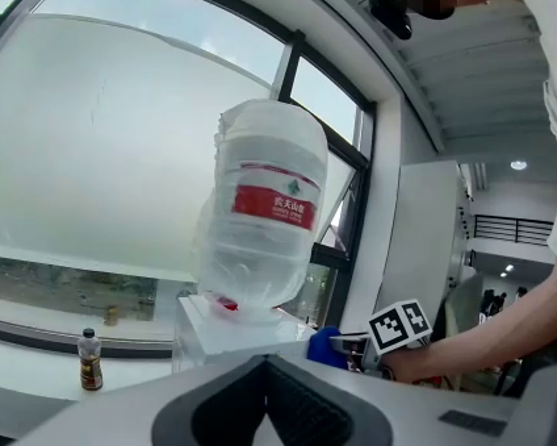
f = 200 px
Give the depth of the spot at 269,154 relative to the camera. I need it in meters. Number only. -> 0.38
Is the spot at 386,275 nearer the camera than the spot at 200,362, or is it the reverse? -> spot at 200,362
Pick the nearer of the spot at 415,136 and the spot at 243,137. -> spot at 243,137
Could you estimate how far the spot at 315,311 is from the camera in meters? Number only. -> 1.61
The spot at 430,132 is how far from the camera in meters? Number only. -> 1.93
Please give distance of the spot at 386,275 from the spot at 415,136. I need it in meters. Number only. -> 1.39
